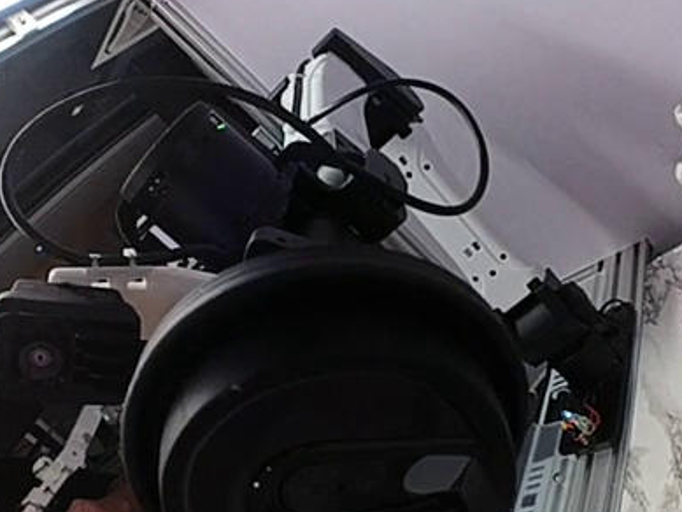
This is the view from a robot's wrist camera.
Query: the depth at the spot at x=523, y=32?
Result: about 61.4 cm
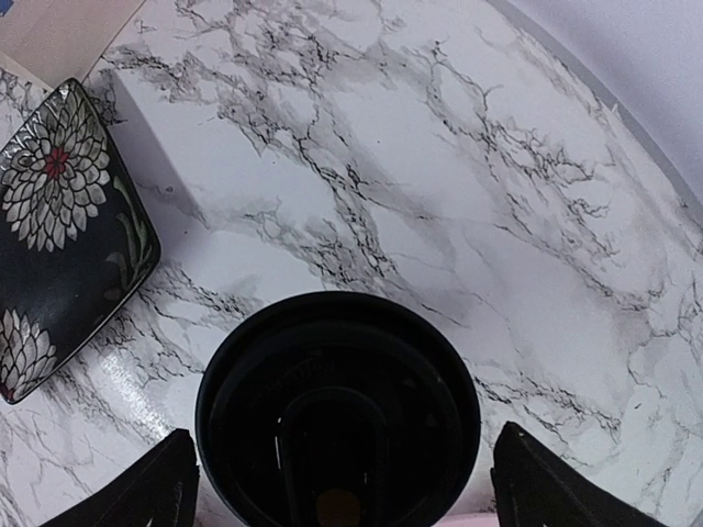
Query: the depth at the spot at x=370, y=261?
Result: about 22.2 cm
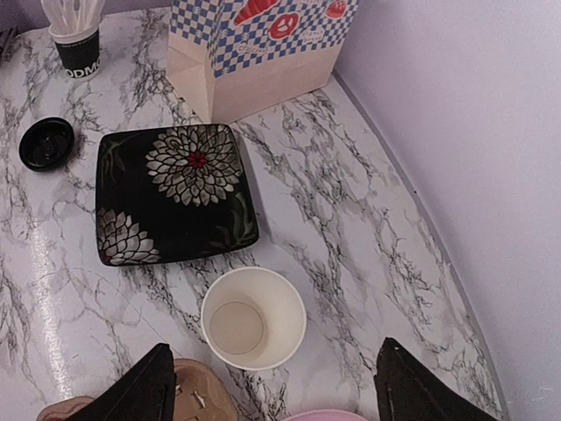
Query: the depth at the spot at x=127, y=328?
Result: about 29.2 cm
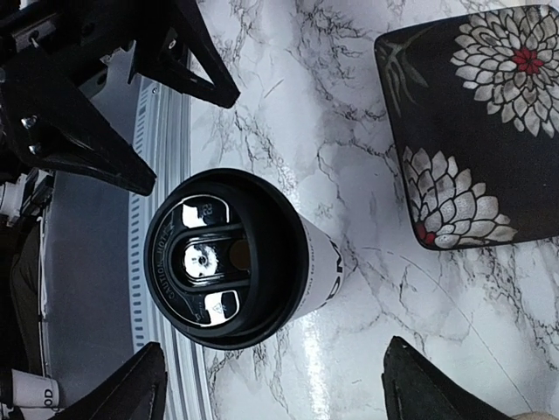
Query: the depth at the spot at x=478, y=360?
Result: about 15.7 cm
